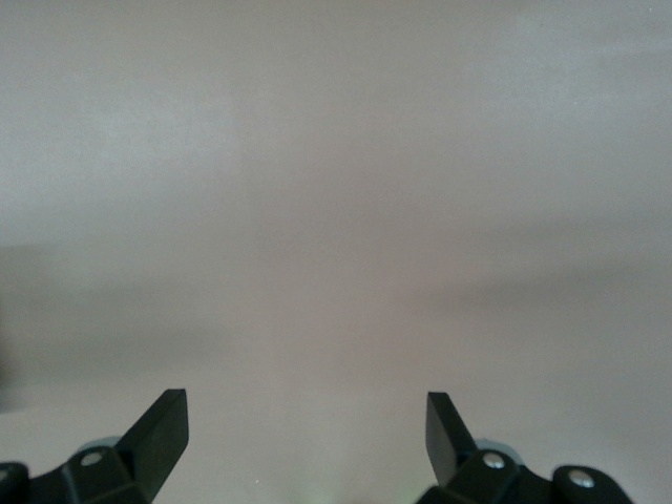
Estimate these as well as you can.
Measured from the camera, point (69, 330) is 23 inches away.
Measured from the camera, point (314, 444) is 25 inches away.
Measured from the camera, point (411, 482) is 25 inches away.
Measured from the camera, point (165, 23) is 20 inches away.
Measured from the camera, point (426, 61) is 20 inches away.
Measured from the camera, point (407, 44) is 19 inches away.
